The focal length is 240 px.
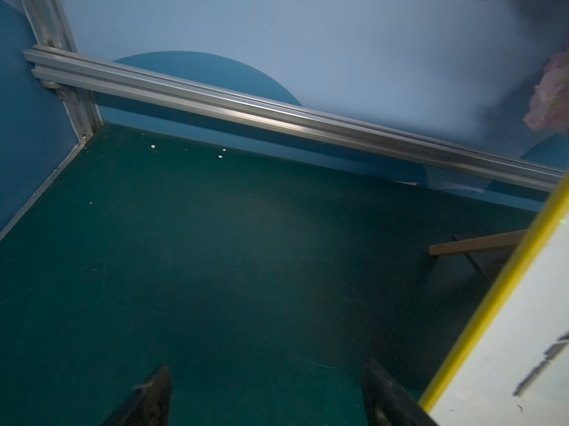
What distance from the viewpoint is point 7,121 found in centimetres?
26.3

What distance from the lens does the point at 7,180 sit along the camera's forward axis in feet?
0.87

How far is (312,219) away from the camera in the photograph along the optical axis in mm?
348

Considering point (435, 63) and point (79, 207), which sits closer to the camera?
point (79, 207)

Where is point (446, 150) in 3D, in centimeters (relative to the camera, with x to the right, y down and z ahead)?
(24.3, -8.7, 38.8)

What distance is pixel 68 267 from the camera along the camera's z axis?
0.22 meters

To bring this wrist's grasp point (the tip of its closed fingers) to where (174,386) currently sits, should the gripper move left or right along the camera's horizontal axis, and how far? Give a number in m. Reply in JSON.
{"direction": "left", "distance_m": 0.084}

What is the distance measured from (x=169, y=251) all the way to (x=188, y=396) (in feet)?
0.45

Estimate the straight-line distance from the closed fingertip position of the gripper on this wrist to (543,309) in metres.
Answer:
0.14

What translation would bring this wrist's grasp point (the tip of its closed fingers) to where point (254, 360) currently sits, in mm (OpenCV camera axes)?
(-21, 74, 123)

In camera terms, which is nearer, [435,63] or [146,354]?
[146,354]

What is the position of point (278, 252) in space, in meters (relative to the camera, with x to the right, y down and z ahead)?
(-0.009, 0.047, 0.298)

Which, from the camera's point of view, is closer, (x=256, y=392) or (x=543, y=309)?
(x=543, y=309)

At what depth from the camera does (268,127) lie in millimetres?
353

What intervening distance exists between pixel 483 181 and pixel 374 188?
0.22 m

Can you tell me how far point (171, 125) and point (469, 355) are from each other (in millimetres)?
431

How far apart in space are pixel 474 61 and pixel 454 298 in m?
0.30

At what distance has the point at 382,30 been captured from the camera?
0.33 metres

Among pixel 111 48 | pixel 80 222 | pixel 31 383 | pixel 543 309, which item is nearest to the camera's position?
pixel 543 309

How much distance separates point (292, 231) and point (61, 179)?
30.4 cm

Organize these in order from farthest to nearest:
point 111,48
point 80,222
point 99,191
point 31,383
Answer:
point 111,48 → point 99,191 → point 80,222 → point 31,383

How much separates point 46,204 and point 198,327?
23.0 cm

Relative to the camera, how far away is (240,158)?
0.39 metres

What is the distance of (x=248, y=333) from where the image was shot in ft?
0.75

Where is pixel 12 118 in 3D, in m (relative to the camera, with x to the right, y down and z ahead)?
(-0.330, -0.109, 0.268)

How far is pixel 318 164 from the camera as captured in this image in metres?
0.44

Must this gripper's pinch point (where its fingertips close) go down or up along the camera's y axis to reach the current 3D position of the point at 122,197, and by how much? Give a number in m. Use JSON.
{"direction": "up", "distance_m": 0.074}
